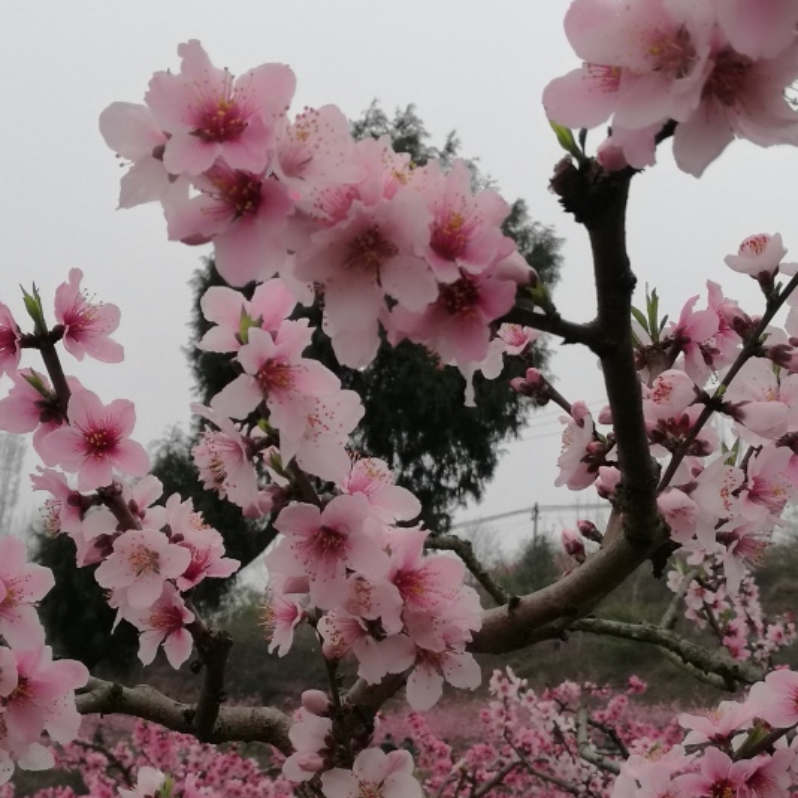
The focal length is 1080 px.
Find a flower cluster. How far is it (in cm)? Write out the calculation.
Location: (320, 211)
Edge pixels: (112, 105), (513, 347)
Span in the image = √((513 − 112)² + (347 − 105)²) = 468 px
Physical span ≈ 11.1 cm
Distance from the camera = focal length × physical span ÷ span in the image = 1080 × 11.1 ÷ 468 = 25.6 cm
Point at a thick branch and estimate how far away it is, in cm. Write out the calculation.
Location: (614, 333)
Edge pixels: (591, 160), (646, 552)
Span in the image = √((646 − 591)² + (552 − 160)²) = 396 px
Physical span ≈ 9.0 cm
Distance from the camera = focal length × physical span ÷ span in the image = 1080 × 9.0 ÷ 396 = 24.5 cm
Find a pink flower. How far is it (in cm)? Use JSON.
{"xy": [634, 54], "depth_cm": 23.1}
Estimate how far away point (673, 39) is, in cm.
23.1
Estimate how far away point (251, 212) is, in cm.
25.5
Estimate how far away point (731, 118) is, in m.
0.232
